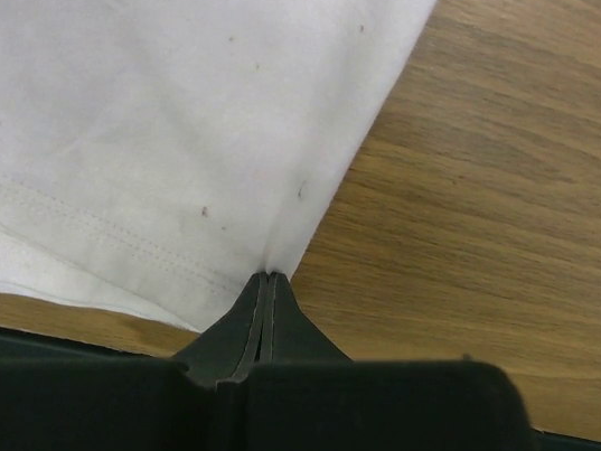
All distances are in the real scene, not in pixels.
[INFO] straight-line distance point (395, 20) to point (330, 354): 3.4 inches
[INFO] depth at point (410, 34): 4.6 inches
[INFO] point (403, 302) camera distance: 6.3 inches
